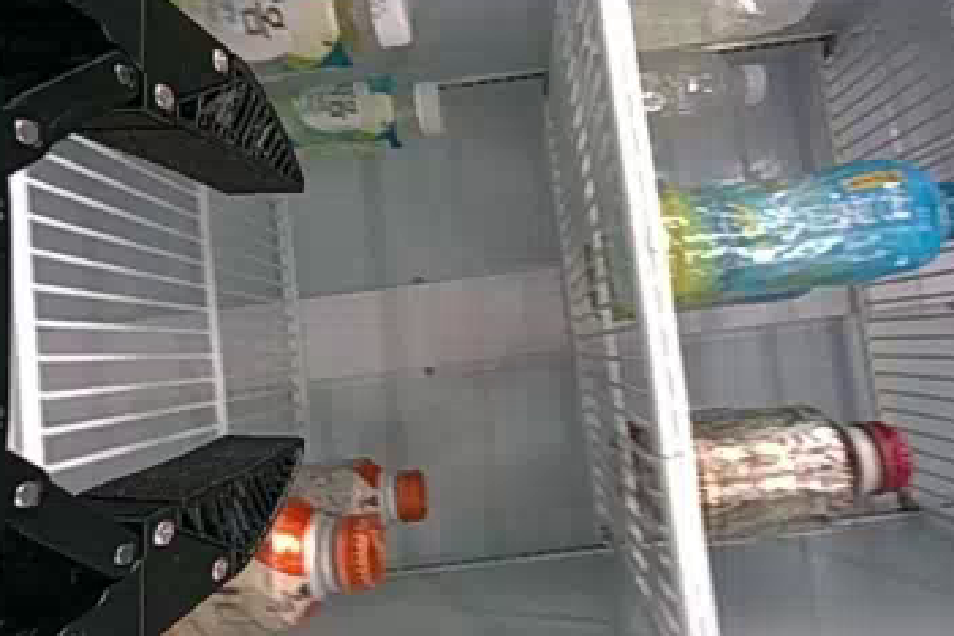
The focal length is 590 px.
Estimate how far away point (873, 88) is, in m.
0.510
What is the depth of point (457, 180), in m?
0.605
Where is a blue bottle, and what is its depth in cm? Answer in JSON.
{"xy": [843, 226], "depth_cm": 29.5}
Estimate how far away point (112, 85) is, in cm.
11.1
